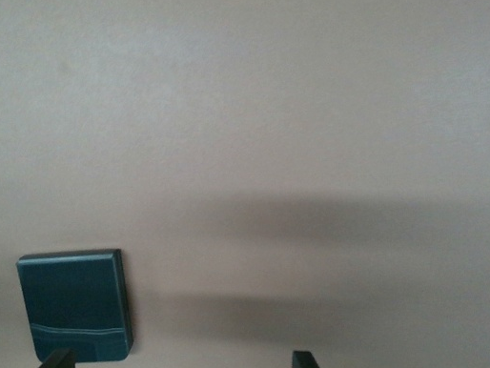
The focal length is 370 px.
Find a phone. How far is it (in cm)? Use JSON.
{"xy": [75, 305], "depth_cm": 26.5}
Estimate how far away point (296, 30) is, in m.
0.233
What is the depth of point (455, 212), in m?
0.251
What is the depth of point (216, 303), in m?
0.275
